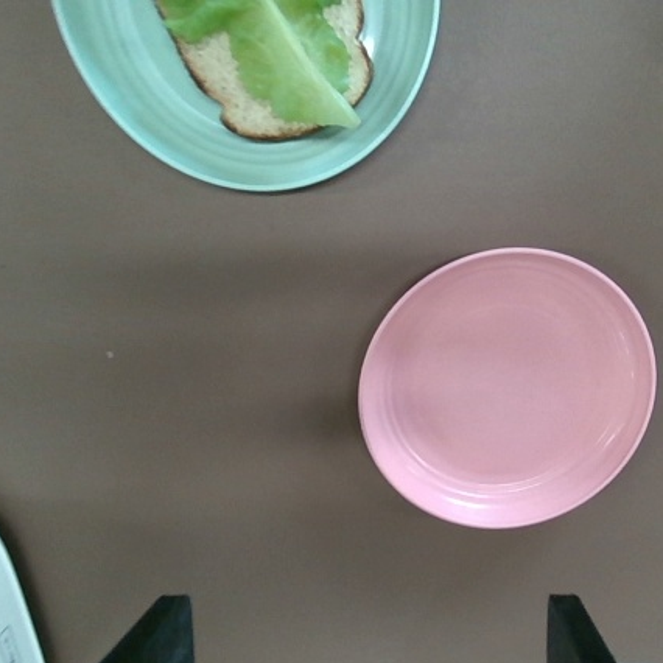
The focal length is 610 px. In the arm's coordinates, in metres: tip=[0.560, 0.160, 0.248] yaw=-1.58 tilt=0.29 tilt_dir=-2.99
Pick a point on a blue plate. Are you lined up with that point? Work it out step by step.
Blue plate: pixel (122, 50)
Spot straight below the gripper: (374, 343)
Gap right in the picture ≈ -0.132 m
Gap up in the picture ≈ 0.168 m
Picture right, in the arm's axes = (cos(yaw), sin(yaw)) = (cos(-1.58), sin(-1.58)) = (-0.009, -1.000)
Picture up, in the arm's axes = (-sin(yaw), cos(yaw)) = (1.000, -0.009)
Move = gap right * picture right + gap up * picture up = -0.132 * (-0.009, -1.000) + 0.168 * (1.000, -0.009) = (0.169, 0.130) m
Target = tip + move = (0.560, 0.160) + (0.169, 0.130) = (0.729, 0.290) m
Length of the move = sqrt(0.169^2 + 0.130^2) = 0.213 m
Lined up (within 0.02 m)? 0.213 >= 0.02, so no
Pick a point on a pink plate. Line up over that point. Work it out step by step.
Pink plate: pixel (509, 372)
Spot straight below the gripper: (374, 343)
Gap right in the picture ≈ 0.091 m
Gap up in the picture ≈ -0.031 m
Picture right, in the arm's axes = (cos(yaw), sin(yaw)) = (cos(-1.58), sin(-1.58)) = (-0.009, -1.000)
Picture up, in the arm's axes = (-sin(yaw), cos(yaw)) = (1.000, -0.009)
Move = gap right * picture right + gap up * picture up = 0.091 * (-0.009, -1.000) + (-0.031) * (1.000, -0.009) = (-0.032, -0.091) m
Target = tip + move = (0.560, 0.160) + (-0.032, -0.091) = (0.528, 0.069) m
Length of the move = sqrt((-0.032)^2 + (-0.091)^2) = 0.096 m
Lined up before moving (within 0.02 m)? 0.096 >= 0.02, so no
